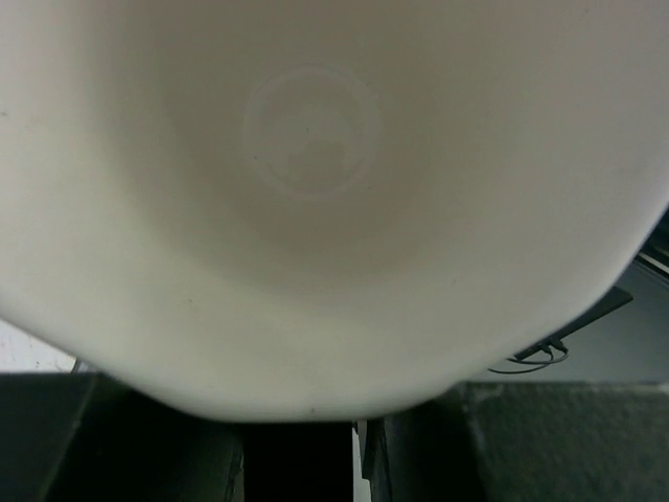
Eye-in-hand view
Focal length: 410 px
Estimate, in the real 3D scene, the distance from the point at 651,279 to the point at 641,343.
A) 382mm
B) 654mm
B
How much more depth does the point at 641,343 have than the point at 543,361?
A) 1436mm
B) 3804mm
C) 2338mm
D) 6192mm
A
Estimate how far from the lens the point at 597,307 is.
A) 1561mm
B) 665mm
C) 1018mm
B
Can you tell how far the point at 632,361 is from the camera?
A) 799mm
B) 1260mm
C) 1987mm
C
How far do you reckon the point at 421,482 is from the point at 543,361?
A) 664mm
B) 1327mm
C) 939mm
A
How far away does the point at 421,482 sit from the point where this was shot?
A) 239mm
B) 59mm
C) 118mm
B
